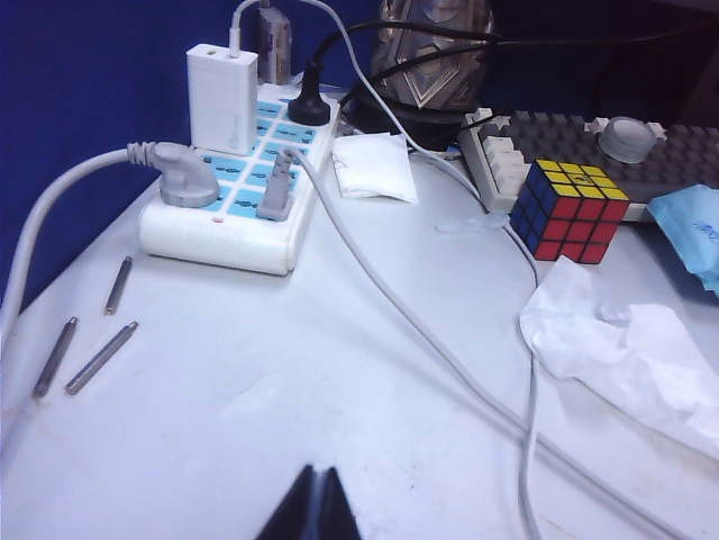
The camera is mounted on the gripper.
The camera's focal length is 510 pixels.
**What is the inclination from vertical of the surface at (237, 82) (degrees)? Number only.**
4

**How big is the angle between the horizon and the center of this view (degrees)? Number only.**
37

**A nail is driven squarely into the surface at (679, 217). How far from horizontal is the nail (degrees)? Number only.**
42

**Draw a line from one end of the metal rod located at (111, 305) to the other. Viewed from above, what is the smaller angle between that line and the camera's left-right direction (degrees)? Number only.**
84

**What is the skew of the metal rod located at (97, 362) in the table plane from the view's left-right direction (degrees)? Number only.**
74

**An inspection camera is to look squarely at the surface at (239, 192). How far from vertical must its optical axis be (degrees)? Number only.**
1

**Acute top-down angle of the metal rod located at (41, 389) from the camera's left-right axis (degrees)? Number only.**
85

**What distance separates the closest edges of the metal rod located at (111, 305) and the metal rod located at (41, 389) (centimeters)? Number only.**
1.6

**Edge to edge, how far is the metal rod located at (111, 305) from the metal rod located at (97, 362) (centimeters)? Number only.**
1.5

